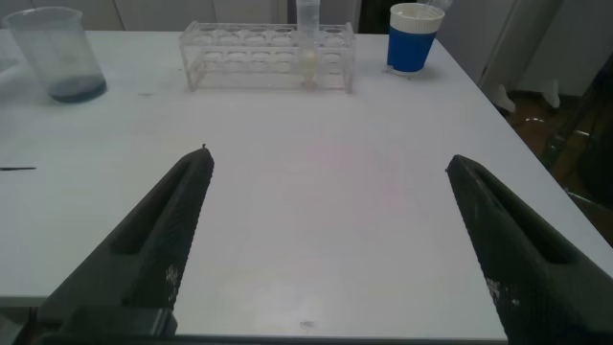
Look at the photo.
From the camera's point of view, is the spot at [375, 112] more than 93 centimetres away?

No.

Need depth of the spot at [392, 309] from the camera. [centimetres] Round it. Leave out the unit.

22

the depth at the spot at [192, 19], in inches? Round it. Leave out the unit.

50

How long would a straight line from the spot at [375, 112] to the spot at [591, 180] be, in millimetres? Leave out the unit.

1311

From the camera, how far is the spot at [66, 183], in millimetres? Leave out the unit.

313

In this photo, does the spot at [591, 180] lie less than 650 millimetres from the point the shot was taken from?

No.

